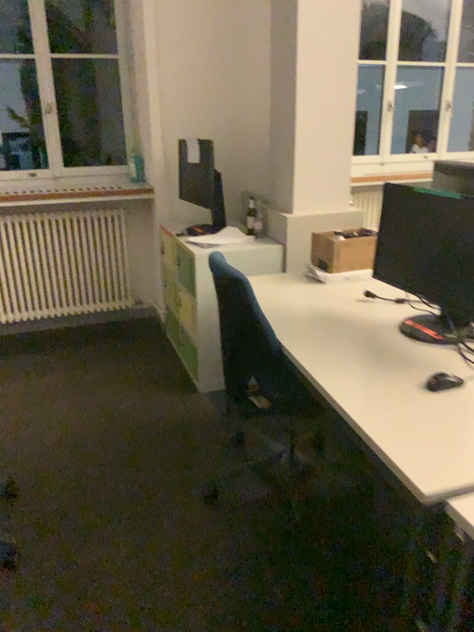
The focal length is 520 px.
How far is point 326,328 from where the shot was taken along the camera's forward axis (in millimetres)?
1893

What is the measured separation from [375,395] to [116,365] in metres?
2.20

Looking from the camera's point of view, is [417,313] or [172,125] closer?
[417,313]

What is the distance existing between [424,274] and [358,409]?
2.13 ft

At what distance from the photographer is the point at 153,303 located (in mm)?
4102

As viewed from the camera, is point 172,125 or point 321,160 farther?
point 172,125

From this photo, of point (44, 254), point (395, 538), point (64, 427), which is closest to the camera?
point (395, 538)

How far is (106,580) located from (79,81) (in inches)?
152

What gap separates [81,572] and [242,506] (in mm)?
635

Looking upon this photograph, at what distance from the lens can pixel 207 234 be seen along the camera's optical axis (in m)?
3.07

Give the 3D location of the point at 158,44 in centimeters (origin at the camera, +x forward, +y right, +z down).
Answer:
(323, -48, -163)

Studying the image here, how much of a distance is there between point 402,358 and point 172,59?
8.21ft

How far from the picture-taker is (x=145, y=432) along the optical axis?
2580 millimetres

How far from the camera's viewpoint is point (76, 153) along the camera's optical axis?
175 inches

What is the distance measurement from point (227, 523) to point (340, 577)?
0.46 meters

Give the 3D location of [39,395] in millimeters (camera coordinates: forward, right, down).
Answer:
(2943, -1102, 482)

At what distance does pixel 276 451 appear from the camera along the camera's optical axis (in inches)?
90.9

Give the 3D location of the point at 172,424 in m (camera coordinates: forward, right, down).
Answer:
(2.64, -0.32, 0.58)

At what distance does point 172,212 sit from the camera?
3.67 metres

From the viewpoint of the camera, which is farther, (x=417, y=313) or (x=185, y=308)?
(x=185, y=308)

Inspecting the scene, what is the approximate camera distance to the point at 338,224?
2846 millimetres

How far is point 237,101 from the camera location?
11.2ft

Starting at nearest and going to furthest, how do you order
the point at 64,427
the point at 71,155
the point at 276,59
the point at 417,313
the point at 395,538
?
the point at 395,538 < the point at 417,313 < the point at 64,427 < the point at 276,59 < the point at 71,155
